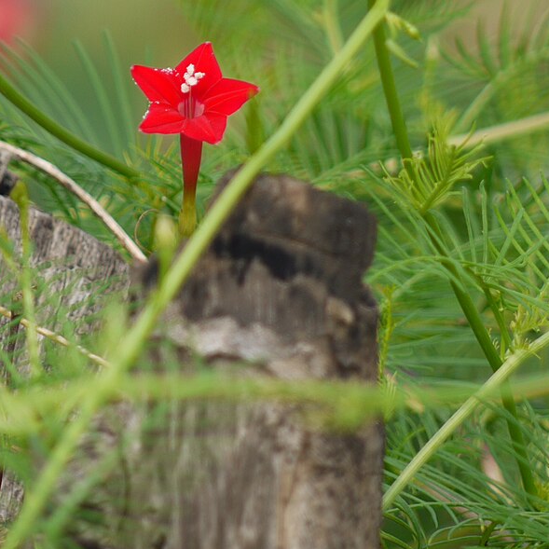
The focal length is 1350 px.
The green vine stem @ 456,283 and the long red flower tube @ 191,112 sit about 53 millimetres from each other.
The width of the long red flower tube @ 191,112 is 18 millimetres.
